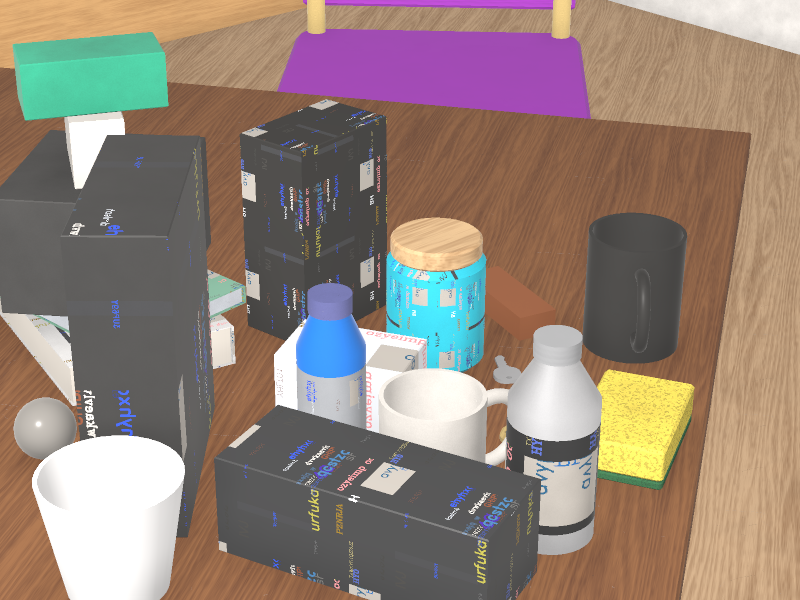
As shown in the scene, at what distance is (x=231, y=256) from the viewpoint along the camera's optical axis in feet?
4.709

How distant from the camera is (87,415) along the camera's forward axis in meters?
1.012

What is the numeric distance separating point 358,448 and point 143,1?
3.067 m

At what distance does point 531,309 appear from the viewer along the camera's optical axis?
1.301 meters

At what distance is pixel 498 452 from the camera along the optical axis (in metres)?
1.098

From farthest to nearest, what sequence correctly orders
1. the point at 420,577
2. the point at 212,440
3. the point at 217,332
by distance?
the point at 217,332
the point at 212,440
the point at 420,577

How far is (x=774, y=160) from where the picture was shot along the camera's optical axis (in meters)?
3.315

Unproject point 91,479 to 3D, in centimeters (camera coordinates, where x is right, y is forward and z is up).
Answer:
(-19.1, 101.4, -11.1)

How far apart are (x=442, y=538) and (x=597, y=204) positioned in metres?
0.657

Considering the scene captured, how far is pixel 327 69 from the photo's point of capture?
2.390 m

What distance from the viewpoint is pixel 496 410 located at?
3.933ft

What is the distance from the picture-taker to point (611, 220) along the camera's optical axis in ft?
4.209

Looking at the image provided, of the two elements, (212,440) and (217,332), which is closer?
(212,440)

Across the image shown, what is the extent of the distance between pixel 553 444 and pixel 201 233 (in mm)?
290

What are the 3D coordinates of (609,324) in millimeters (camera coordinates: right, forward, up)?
(161, 1255, -19)

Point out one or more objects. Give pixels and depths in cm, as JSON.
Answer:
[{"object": "jar", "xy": [438, 289], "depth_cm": 120.2}, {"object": "box", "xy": [314, 212], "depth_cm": 124.0}]

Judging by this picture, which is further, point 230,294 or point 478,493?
point 230,294

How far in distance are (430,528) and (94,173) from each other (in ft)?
1.037
